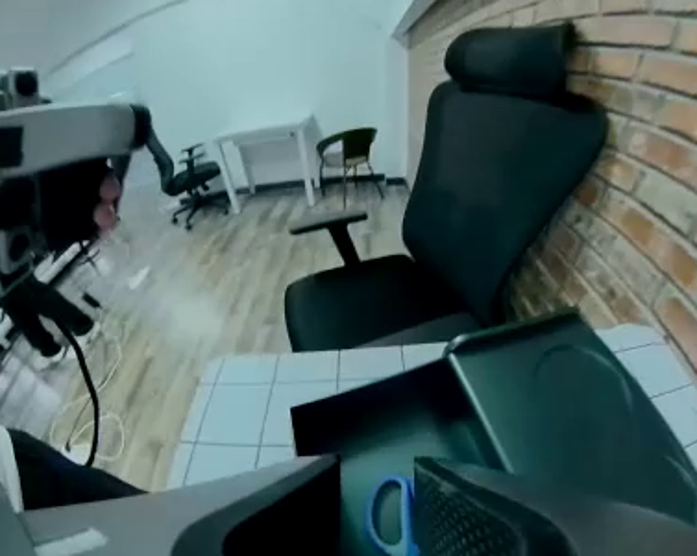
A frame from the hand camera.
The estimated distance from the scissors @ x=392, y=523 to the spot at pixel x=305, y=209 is 2.509 m.
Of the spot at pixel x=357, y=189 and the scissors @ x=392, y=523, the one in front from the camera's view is the scissors @ x=392, y=523.
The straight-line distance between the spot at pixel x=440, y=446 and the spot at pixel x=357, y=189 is 2.787 m.
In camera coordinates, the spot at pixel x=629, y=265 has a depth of 0.312 m.
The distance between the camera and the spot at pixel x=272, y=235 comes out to 2.163 m.
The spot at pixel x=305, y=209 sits 2.500 m from the camera.
